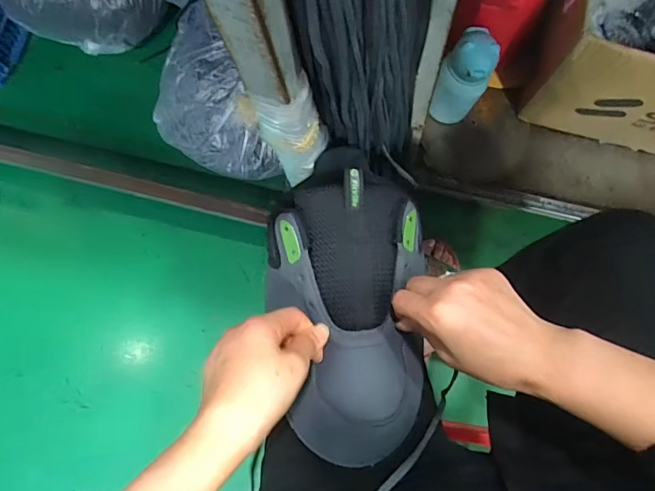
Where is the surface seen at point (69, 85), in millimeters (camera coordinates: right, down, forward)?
(-554, -348, 1022)

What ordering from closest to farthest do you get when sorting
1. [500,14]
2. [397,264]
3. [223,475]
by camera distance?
1. [223,475]
2. [397,264]
3. [500,14]

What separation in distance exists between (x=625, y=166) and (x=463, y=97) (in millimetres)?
344

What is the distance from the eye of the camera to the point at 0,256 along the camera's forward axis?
958 millimetres

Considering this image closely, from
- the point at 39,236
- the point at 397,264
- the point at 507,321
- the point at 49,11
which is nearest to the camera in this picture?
the point at 507,321

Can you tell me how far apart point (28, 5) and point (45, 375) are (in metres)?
0.68

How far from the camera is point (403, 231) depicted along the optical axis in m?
0.37

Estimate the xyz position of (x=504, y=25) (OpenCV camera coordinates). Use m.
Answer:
(0.261, -0.324, 0.633)

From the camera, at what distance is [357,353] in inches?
14.18

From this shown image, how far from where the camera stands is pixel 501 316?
0.30 meters

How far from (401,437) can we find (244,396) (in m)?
0.14

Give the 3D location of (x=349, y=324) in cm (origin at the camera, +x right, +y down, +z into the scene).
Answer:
(1.9, 6.4, 36.2)

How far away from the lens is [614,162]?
76.5 centimetres

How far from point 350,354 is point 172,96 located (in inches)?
25.91

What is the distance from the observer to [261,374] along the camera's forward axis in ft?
0.98

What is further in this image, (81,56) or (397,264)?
(81,56)

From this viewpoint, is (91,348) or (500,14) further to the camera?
(91,348)

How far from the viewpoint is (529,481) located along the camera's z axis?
33.6 centimetres

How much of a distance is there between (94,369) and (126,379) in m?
0.06

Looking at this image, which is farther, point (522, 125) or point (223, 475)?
point (522, 125)

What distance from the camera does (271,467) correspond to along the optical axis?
15.55 inches

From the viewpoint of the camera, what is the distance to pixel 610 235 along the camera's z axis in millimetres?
440

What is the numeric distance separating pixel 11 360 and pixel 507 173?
988 millimetres
